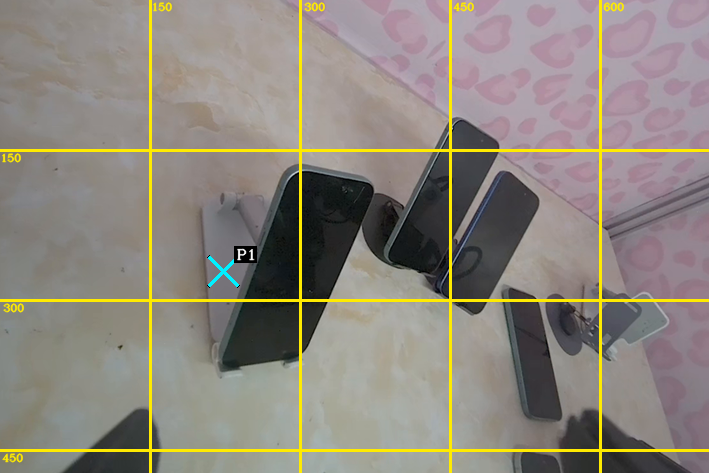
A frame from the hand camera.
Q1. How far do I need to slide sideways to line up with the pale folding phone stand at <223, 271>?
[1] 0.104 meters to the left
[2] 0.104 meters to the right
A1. 1

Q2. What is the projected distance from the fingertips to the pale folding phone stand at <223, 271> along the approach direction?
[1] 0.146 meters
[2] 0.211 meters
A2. 2

